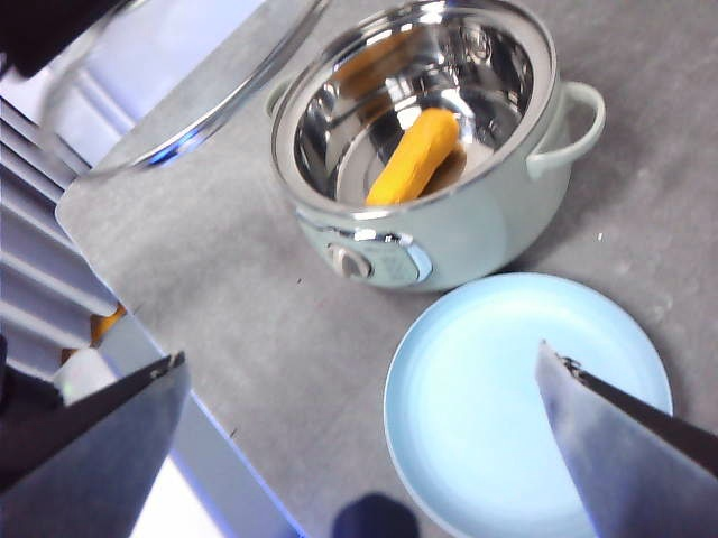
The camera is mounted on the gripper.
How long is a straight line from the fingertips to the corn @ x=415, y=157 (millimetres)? I'd put it at 327 mm.
